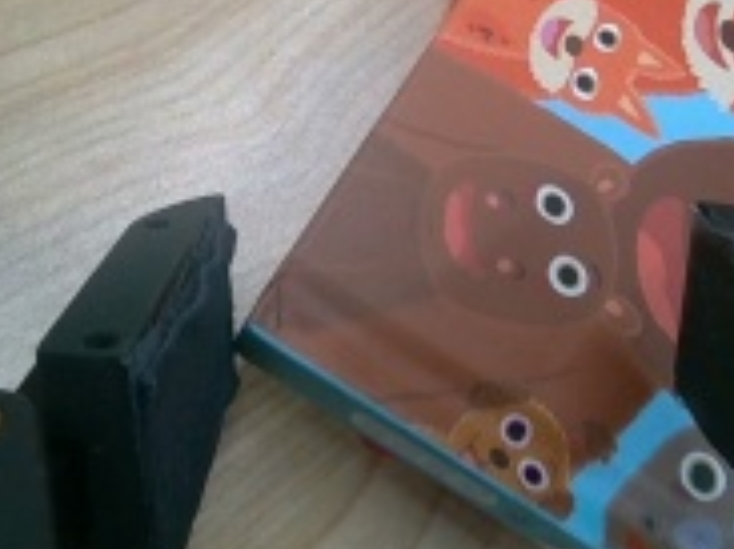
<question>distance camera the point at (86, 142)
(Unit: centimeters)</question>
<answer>~12.1cm</answer>
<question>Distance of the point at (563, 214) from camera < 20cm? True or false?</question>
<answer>true</answer>
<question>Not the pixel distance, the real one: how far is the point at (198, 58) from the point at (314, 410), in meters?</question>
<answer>~0.055m</answer>
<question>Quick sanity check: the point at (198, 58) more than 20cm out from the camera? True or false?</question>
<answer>false</answer>
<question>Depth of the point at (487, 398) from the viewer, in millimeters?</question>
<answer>~95mm</answer>
